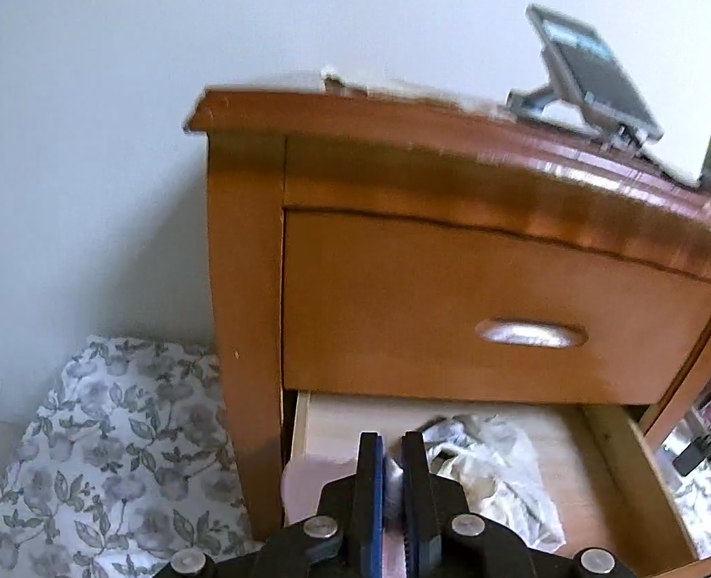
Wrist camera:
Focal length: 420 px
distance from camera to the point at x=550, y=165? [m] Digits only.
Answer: 0.198
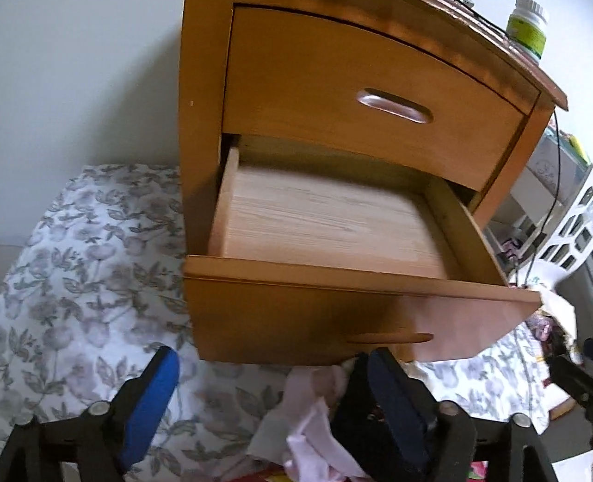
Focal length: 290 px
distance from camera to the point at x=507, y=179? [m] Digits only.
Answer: 0.338
